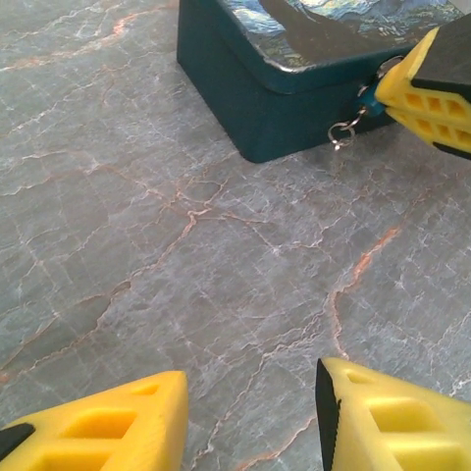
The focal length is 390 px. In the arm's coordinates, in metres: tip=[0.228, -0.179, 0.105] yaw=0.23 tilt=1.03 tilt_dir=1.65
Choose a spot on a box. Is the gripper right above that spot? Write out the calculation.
Box: at (278, 68)
Spot straight below the gripper: (202, 423)
Error right in the image ≈ 0.021 m
Error up in the image ≈ 0.158 m
Image right, in the arm's axes = (cos(yaw), sin(yaw)) = (cos(0.23), sin(0.23)) = (0.974, 0.228)
Image up, in the arm's axes = (-sin(yaw), cos(yaw)) = (-0.228, 0.974)
Move = error right · image right + error up · image up = 0.021 · (0.974, 0.228) + 0.158 · (-0.228, 0.974) = (-0.016, 0.159) m
New position = tip + move = (0.228, -0.179) + (-0.016, 0.159) = (0.212, -0.020) m
Length of the move = √((-0.016)² + 0.159²) = 0.160 m
Lined up (within 0.02 m)? 0.160 ≥ 0.02, so no
